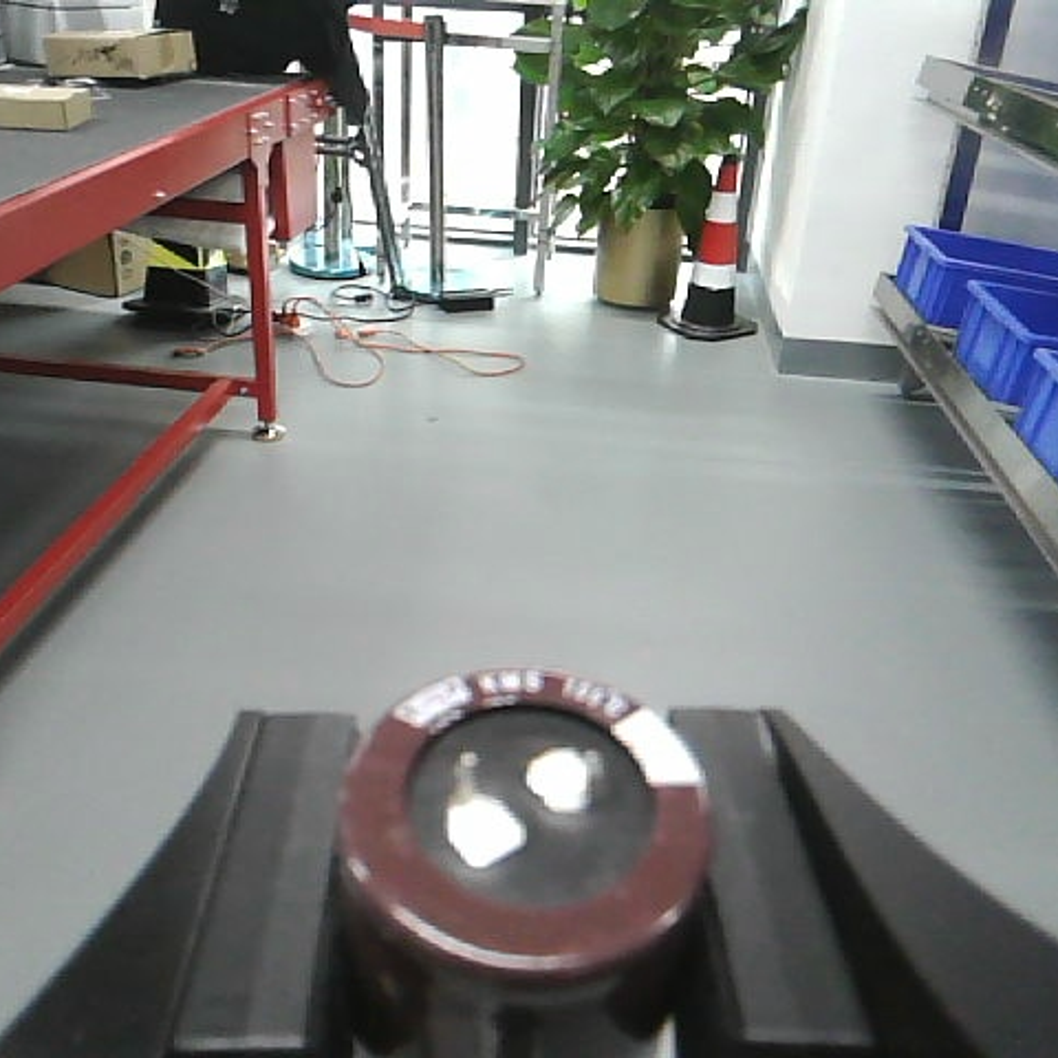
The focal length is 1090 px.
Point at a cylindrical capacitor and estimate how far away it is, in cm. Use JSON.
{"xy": [525, 821], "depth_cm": 9.1}
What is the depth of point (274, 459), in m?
2.50
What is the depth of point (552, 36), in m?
3.20
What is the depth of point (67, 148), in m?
1.81
